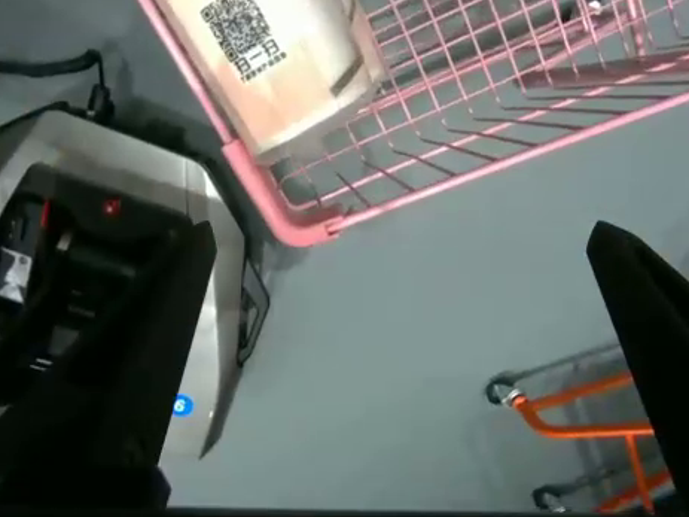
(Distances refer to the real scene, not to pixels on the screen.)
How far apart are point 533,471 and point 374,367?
1.912 ft

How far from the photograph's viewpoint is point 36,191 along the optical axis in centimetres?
78.4

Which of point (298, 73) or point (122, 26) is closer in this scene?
point (298, 73)

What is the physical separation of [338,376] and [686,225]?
2.865 feet

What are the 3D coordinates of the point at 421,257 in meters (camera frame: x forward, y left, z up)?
(1.072, -0.171, 0.003)

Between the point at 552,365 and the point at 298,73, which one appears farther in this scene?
the point at 552,365

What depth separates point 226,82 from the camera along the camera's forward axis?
0.27 meters

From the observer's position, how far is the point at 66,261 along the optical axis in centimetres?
83.9

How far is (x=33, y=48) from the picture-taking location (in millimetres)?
892

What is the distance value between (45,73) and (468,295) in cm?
94.4

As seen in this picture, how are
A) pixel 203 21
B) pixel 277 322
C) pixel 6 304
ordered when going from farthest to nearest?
pixel 277 322 → pixel 6 304 → pixel 203 21

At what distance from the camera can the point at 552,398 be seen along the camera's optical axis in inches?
46.26

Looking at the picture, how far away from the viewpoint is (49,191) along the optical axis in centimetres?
78.4

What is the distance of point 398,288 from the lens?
1.10m

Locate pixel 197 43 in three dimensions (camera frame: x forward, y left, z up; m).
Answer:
(0.265, 0.079, 0.116)

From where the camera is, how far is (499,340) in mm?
1168

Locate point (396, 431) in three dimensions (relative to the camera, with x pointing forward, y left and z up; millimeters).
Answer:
(1253, -135, -445)

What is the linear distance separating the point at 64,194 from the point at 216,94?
624mm

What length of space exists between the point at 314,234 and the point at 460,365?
3.194 feet

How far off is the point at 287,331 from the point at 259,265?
0.17 meters

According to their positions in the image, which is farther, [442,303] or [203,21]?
[442,303]

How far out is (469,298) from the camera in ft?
3.67

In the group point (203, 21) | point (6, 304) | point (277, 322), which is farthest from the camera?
point (277, 322)
